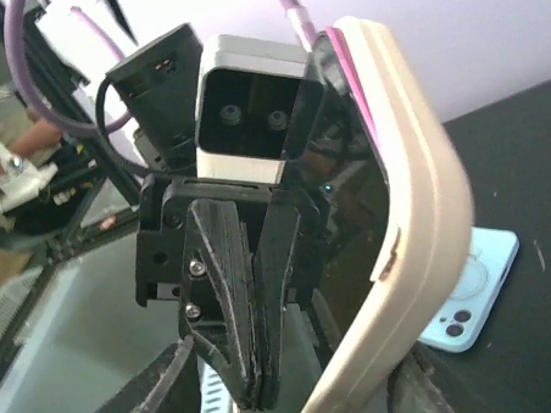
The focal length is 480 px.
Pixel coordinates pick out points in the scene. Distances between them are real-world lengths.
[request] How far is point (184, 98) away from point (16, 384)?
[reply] The segment joining point (184, 98) and point (16, 384) has a length of 0.667 meters.
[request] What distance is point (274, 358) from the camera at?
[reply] Point (274, 358) sits 0.145 meters from the camera.
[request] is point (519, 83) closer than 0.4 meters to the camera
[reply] No.
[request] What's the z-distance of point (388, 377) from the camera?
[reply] The range from the camera to point (388, 377) is 0.085 meters.
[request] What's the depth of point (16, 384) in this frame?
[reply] As far as I can tell, point (16, 384) is 0.725 meters from the camera.
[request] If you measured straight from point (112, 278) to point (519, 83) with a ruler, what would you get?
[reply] Measured point to point, point (112, 278) and point (519, 83) are 0.767 meters apart.
